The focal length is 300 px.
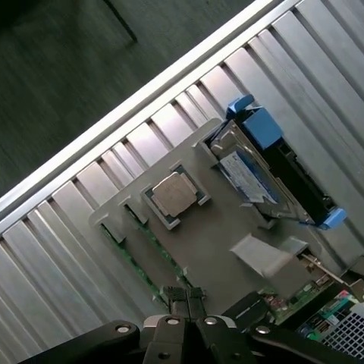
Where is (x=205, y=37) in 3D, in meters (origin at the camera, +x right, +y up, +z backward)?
(0.097, 0.609, -1.264)

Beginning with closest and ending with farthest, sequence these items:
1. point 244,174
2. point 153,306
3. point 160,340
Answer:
point 160,340, point 244,174, point 153,306

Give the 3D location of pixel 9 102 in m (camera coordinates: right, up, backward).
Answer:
(-0.715, 0.332, -1.207)

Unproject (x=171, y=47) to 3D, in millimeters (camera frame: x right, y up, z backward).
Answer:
(-46, 565, -1253)

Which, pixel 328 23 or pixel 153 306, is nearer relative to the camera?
pixel 153 306

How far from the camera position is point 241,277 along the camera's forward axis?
0.37 metres

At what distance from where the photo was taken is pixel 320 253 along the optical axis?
378 mm

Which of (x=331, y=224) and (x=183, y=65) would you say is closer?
(x=331, y=224)

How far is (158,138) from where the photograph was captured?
14.92 inches

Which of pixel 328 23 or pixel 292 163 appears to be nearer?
pixel 292 163

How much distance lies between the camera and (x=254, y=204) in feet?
1.11

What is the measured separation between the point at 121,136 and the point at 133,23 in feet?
3.55

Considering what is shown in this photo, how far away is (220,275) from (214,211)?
7.8 cm

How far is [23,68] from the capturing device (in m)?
1.22

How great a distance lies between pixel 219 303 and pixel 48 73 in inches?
47.61

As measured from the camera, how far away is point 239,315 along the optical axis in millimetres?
318

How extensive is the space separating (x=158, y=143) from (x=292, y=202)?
196mm

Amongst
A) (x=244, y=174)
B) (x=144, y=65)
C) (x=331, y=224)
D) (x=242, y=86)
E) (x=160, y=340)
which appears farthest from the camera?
(x=144, y=65)

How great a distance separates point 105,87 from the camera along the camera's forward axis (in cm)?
122.7

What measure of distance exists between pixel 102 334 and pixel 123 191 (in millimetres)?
281

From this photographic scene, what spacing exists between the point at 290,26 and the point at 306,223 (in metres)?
0.28

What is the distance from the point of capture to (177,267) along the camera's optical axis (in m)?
0.35

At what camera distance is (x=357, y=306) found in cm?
32.6
